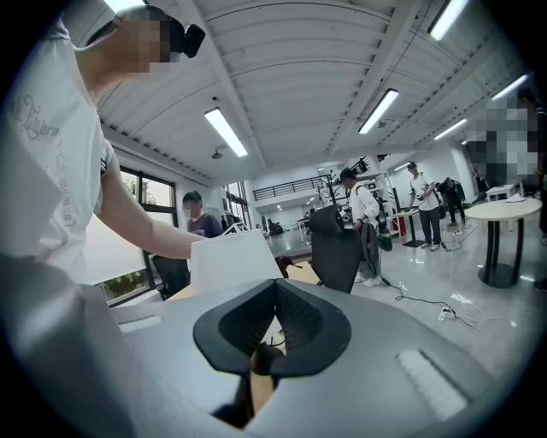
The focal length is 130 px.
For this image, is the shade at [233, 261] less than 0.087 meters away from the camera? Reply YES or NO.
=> NO.
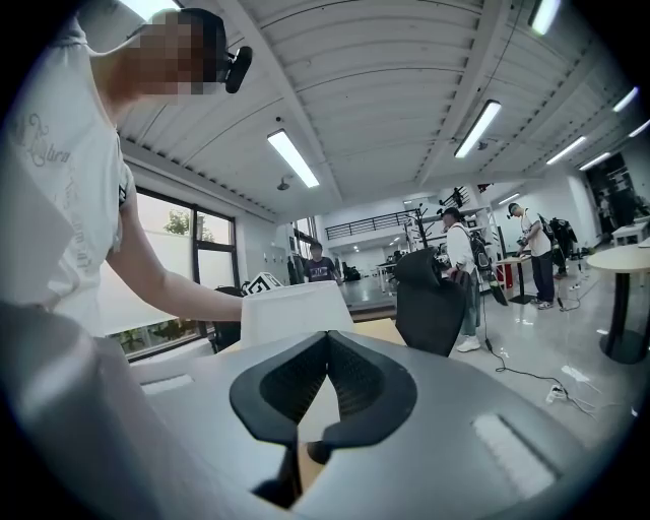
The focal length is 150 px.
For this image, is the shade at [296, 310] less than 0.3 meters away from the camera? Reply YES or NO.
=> YES.
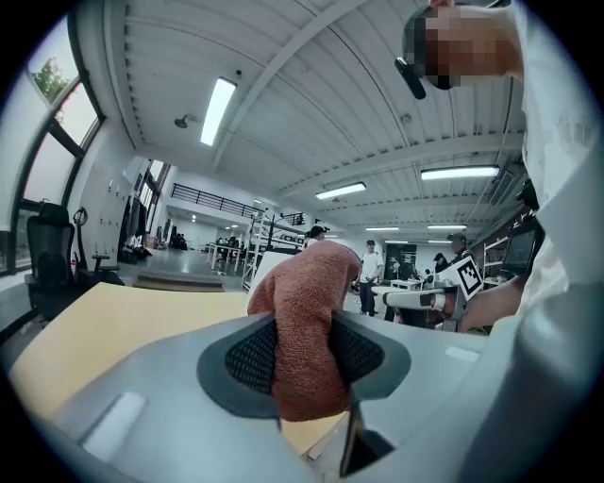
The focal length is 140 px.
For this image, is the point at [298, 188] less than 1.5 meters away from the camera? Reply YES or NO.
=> NO.
